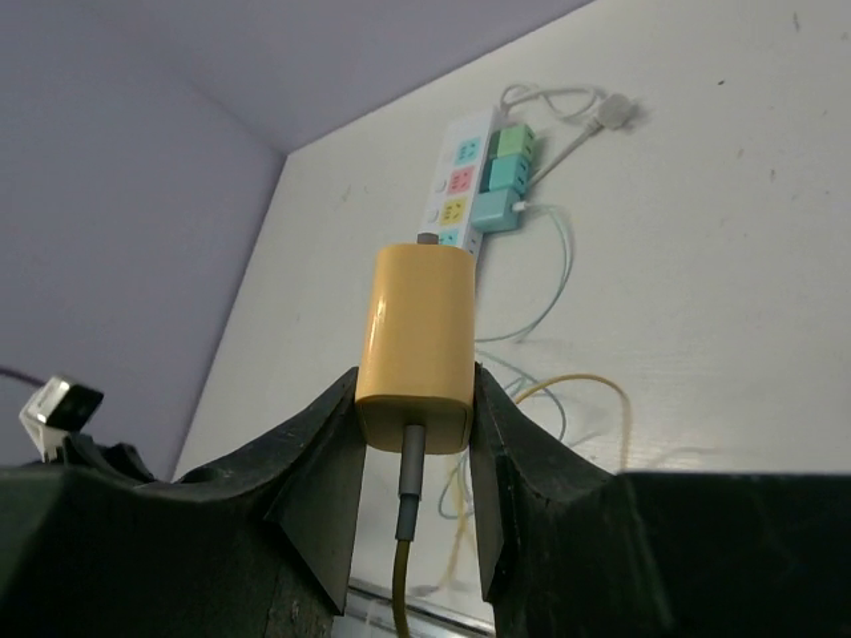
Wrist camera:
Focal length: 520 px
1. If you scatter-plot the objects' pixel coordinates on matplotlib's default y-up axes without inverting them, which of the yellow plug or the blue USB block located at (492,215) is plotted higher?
The yellow plug.
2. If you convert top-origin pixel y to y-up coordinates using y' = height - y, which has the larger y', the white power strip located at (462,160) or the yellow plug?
The white power strip.
